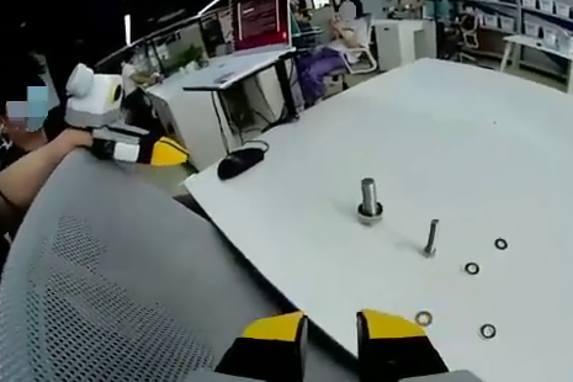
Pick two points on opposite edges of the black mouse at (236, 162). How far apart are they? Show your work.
Actual span ≈ 11.8 cm
Opposite edges: (216, 173), (264, 149)
Span in the image = √((264 − 216)² + (173 − 149)²) = 54 px
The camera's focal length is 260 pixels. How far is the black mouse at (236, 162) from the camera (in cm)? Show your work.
Distance = focal length × actual span ÷ span in the image = 260 × 11.8 ÷ 54 = 56.8 cm
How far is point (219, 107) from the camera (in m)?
2.05
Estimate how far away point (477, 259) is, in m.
0.28
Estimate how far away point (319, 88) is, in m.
2.31
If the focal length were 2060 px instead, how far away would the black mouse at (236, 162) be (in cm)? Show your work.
Distance = focal length × actual span ÷ span in the image = 2060 × 11.8 ÷ 54 = 450.1 cm
